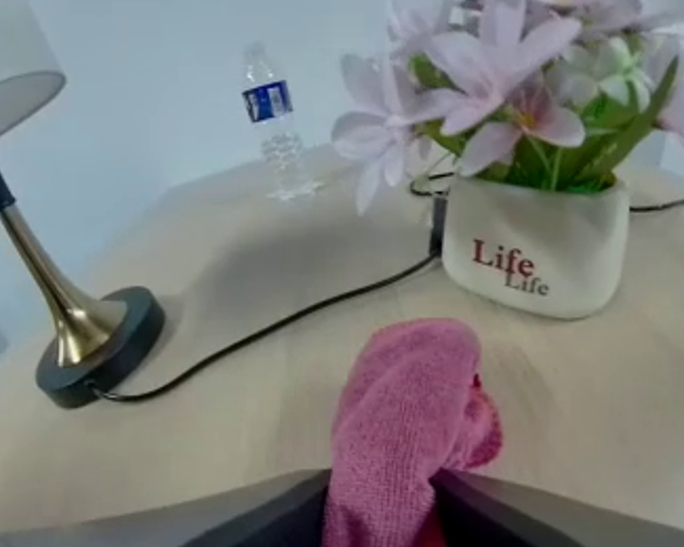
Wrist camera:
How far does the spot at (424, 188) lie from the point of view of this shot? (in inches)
Approximately 15.3 inches.

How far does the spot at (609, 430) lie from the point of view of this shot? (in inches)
Approximately 4.3 inches.

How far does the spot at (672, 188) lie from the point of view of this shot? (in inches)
Approximately 10.6 inches.

